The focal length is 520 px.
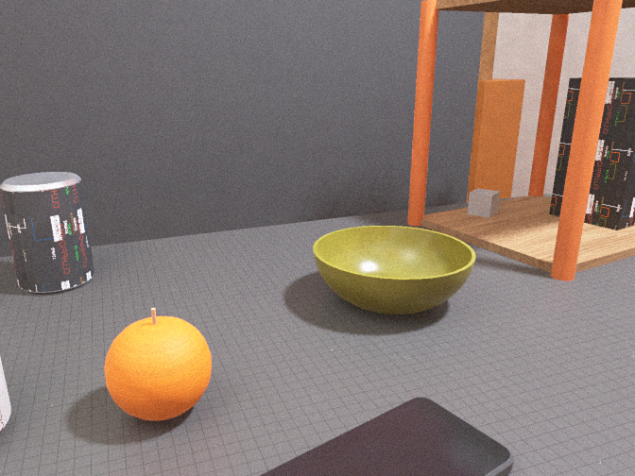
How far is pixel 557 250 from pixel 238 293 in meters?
0.320

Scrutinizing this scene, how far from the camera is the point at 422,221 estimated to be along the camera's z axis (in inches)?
28.20

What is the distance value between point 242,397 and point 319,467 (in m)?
0.088

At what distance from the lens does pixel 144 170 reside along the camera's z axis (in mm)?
836

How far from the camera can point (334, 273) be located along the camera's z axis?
1.434ft

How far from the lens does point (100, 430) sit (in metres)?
0.310

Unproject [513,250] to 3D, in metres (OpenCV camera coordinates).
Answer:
(0.217, 0.014, 0.598)

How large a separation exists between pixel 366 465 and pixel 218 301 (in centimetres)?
24.6

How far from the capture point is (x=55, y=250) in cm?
48.2

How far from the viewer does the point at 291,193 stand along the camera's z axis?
0.951m

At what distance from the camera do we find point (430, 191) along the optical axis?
1.068 meters

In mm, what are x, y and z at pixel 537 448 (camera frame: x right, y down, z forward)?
(125, 120, 309)

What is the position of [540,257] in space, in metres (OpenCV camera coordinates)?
(0.237, 0.021, 0.578)

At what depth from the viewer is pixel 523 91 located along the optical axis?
266.9 cm

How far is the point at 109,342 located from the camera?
41.0 centimetres

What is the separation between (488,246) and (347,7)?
50.3 cm
